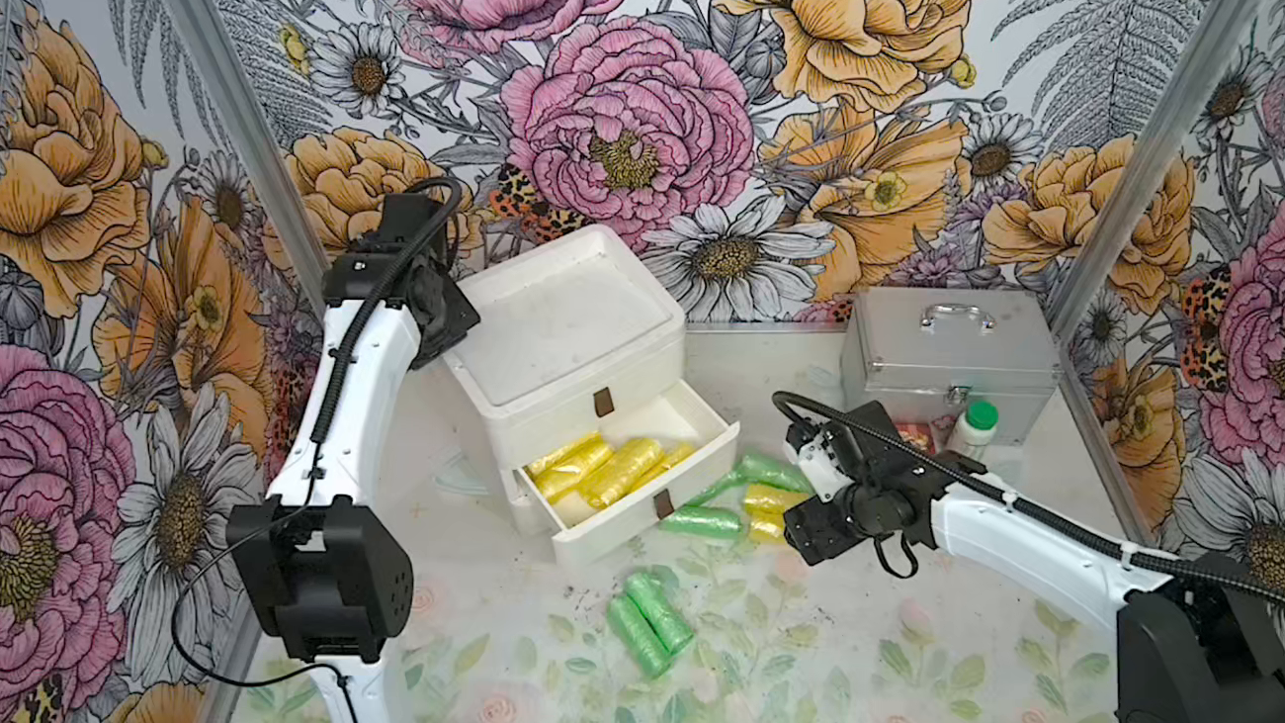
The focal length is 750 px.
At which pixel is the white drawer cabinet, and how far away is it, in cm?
(589, 333), 89.4 cm
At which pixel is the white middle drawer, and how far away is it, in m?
(577, 494), 0.919 m
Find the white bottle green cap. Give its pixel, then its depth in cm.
(977, 426), 100.0 cm
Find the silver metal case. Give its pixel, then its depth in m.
(904, 365), 1.002 m
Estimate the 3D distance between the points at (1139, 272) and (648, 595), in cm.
83.5
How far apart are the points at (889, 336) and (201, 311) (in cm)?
86.7
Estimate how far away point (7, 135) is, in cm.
63.8
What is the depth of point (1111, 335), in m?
1.14
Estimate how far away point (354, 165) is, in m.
1.05
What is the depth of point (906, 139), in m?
1.02
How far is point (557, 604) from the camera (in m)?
0.93
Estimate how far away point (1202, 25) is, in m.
0.90
